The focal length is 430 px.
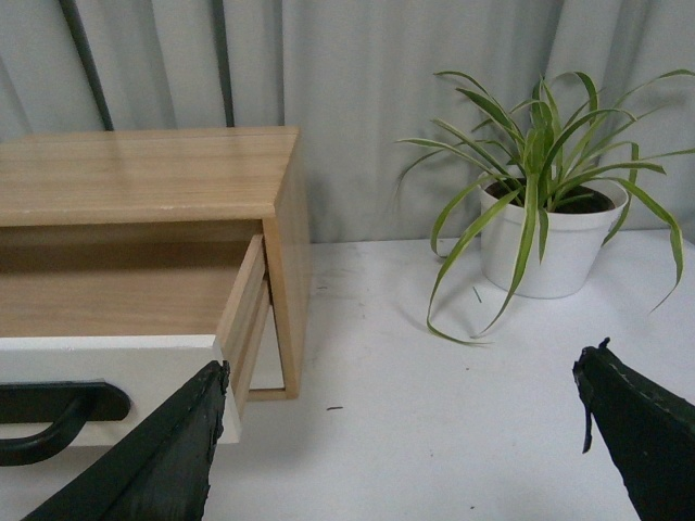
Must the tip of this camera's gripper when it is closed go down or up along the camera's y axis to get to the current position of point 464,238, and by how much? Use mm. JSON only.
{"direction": "up", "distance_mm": 55}

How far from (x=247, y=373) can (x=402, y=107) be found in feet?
1.504

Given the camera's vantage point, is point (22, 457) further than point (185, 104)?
No

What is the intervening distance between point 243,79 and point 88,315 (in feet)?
1.208

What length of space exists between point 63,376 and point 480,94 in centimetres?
58.6

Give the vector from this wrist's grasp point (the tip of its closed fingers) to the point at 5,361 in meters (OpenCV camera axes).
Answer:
(-0.179, 0.026, 0.114)

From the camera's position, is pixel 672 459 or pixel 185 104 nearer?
pixel 672 459

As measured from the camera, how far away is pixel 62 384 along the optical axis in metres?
0.222

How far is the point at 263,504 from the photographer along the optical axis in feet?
1.148

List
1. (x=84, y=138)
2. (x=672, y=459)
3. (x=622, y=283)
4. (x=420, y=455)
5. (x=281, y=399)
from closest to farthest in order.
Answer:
(x=672, y=459) < (x=420, y=455) < (x=281, y=399) < (x=84, y=138) < (x=622, y=283)

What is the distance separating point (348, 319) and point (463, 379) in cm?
16.6

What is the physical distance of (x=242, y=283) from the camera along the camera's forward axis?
0.289 meters

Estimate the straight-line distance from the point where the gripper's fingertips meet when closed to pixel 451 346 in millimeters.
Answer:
431

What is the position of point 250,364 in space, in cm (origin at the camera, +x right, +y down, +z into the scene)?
(-6.8, 6.9, 30.3)

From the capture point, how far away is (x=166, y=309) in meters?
0.354

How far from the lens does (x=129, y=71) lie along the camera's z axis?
1.840 ft

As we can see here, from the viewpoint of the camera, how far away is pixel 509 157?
0.657 metres

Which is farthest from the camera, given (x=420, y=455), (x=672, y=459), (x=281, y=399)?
(x=281, y=399)

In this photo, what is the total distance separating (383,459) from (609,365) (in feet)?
1.083

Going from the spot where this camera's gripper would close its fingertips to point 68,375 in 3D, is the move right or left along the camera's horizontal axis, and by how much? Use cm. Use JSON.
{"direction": "left", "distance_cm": 15.1}

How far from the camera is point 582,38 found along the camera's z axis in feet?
1.799

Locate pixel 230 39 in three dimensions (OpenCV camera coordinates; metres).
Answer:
(-0.148, -0.285, 0.541)

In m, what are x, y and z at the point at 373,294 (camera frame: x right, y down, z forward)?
(0.035, 0.041, 0.608)

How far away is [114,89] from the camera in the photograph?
0.564 meters

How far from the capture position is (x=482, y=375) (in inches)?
18.44

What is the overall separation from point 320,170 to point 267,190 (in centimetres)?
32.4

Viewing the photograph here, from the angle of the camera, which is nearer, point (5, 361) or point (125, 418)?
point (5, 361)
